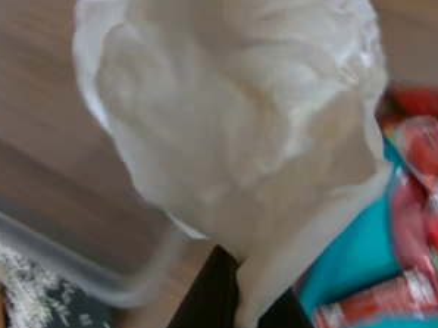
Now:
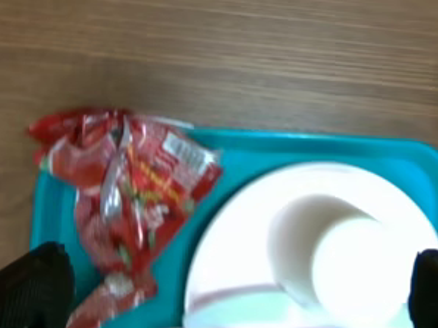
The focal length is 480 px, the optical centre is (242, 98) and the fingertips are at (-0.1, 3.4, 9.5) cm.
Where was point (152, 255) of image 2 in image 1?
out of view
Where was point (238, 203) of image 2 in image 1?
out of view
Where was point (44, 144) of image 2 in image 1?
[398, 113]
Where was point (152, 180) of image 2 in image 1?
out of view
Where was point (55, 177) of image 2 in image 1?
[398, 149]
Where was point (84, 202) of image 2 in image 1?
[411, 186]
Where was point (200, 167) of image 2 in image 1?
out of view
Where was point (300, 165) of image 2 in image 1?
out of view
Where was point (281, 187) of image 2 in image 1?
out of view
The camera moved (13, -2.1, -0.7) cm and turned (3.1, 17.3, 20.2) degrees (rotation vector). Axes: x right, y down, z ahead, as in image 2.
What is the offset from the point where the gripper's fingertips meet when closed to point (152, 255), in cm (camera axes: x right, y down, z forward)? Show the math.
Same point in image 1: out of view, so can't triangulate
Estimated depth ≈ 30.9 cm
Right of the camera = (x − centre x) × depth / focal length = (152 − 242) × 30.9 / 480 = -5.8 cm
Down from the camera = (y − centre y) × depth / focal length = (255 − 98) × 30.9 / 480 = 10.1 cm
From the fingertips = (right, down, depth) − fingertips = (-5.8, 10.1, 30.9) − (-0.1, 3.4, 9.5) = (-5.7, 6.7, 21.4) cm
Between the fingers? no
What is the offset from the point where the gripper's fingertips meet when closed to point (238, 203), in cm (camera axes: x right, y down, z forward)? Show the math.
Same point in image 1: out of view, so can't triangulate
Estimated depth ≈ 32.5 cm
Right of the camera = (x − centre x) × depth / focal length = (238 − 242) × 32.5 / 480 = -0.3 cm
Down from the camera = (y − centre y) × depth / focal length = (203 − 98) × 32.5 / 480 = 7.1 cm
From the fingertips = (right, down, depth) − fingertips = (-0.3, 7.1, 32.5) − (-0.1, 3.4, 9.5) = (-0.2, 3.7, 23.0) cm
Between the fingers? no
